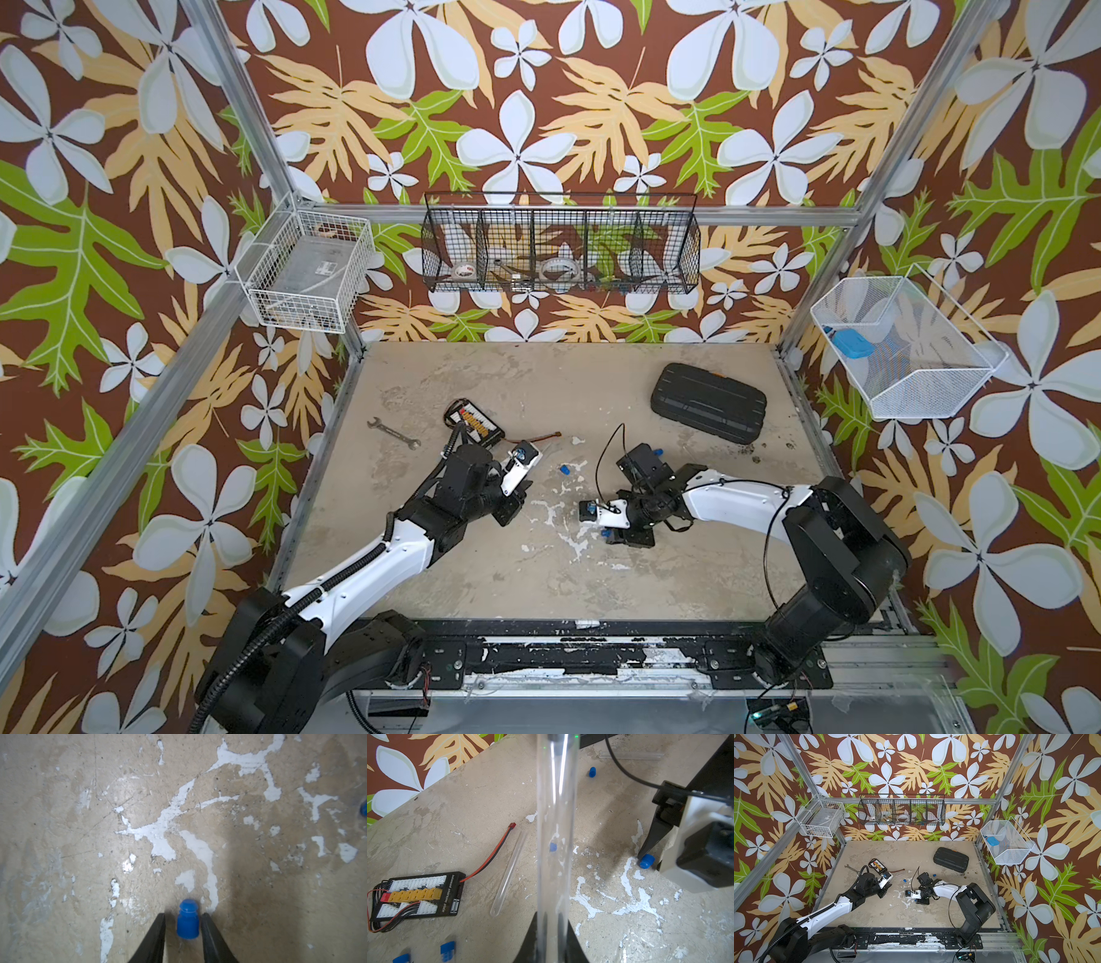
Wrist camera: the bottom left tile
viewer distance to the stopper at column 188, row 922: 87 mm
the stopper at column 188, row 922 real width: 15 mm
